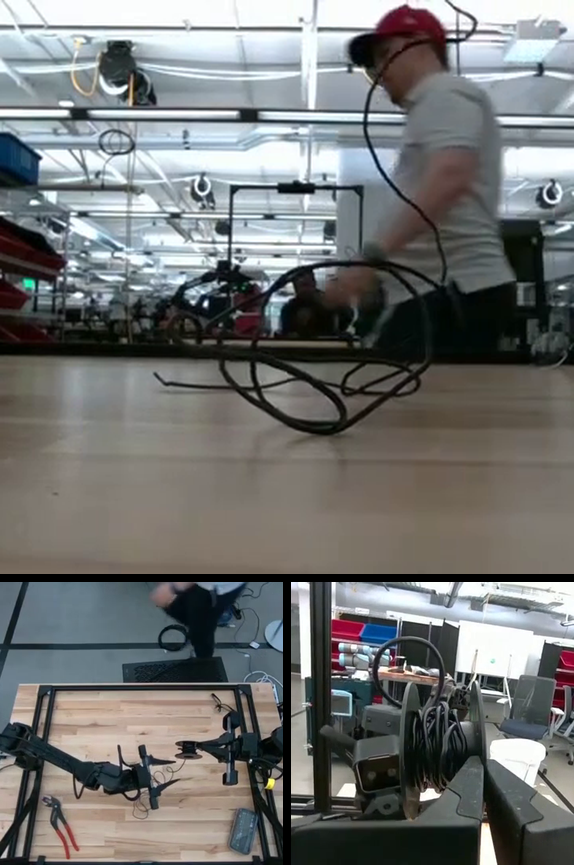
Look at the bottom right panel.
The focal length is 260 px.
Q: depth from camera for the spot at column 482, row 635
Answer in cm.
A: About 468.9cm.
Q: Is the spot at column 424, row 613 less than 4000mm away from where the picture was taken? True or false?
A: False.
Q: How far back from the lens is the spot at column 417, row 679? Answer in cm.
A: About 241.7cm.
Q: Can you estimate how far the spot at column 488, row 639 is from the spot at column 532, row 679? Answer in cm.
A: About 197.3cm.
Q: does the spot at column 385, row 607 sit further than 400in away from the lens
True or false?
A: False.
